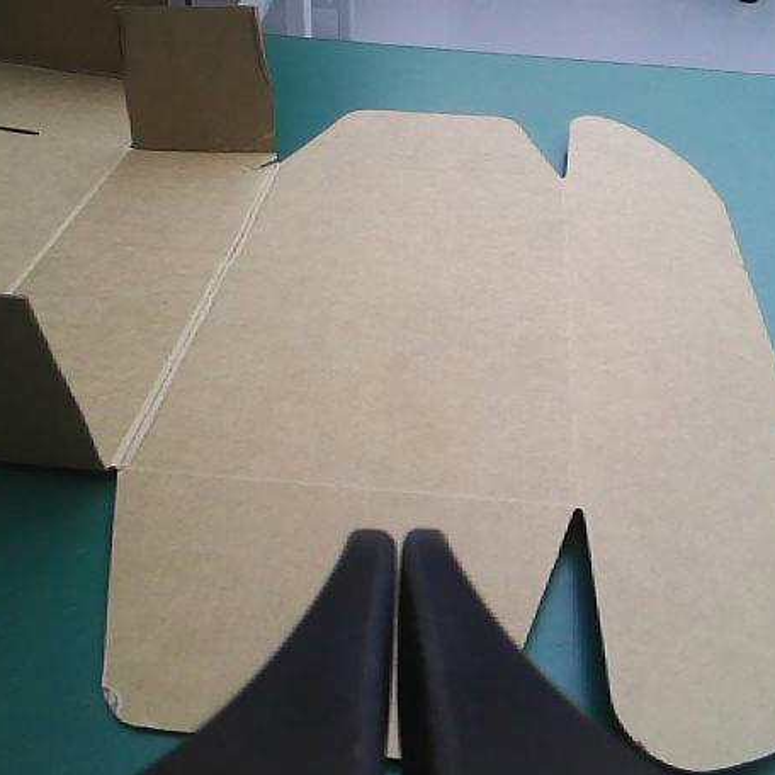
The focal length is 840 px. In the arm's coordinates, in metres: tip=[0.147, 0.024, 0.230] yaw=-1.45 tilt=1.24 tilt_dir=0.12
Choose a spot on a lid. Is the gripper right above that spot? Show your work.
Lid: at (441, 323)
Spot straight below the gripper: below the image
Error right in the image ≈ 0.026 m
Error up in the image ≈ 0.265 m
Image right, in the arm's axes = (cos(yaw), sin(yaw)) = (cos(-1.45), sin(-1.45)) = (0.121, -0.993)
Image up, in the arm's axes = (-sin(yaw), cos(yaw)) = (0.993, 0.121)
Move = error right * image right + error up * image up = 0.026 * (0.121, -0.993) + 0.265 * (0.993, 0.121) = (0.266, 0.006) m
Target = tip + move = (0.147, 0.024) + (0.266, 0.006) = (0.413, 0.030) m
Distance to move = sqrt(0.266^2 + 0.006^2) = 0.266 m
Lined up (within 0.02 m)? 0.266 >= 0.02, so no
